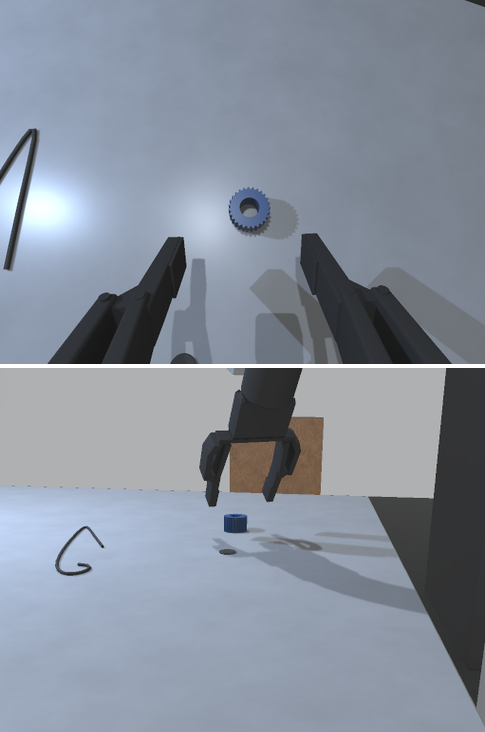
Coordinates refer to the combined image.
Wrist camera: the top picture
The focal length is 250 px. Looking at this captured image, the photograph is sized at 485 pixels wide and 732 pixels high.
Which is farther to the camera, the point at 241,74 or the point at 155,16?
the point at 155,16

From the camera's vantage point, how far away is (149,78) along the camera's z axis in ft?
0.91

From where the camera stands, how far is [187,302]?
20.4 cm

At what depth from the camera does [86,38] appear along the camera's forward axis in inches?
11.55

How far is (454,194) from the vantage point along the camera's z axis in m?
0.24

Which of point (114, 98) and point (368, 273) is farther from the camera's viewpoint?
point (114, 98)

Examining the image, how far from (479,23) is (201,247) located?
0.44 metres

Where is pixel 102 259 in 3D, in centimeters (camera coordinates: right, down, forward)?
(-12.0, 6.7, 21.3)

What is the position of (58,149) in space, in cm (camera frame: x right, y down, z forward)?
(-18.2, -3.3, 24.6)

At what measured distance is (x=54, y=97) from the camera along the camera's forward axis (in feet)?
0.87

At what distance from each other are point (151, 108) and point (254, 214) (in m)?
0.16

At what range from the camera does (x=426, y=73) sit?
0.29m

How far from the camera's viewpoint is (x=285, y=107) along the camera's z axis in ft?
0.88

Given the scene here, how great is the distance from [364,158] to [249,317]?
0.607 ft

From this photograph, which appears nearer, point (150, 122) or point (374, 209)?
point (374, 209)

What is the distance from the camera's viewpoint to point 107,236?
0.22 meters

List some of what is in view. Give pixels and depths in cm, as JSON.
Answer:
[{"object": "gear", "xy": [252, 200], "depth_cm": 21.7}]

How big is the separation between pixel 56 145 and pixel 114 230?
0.11 m
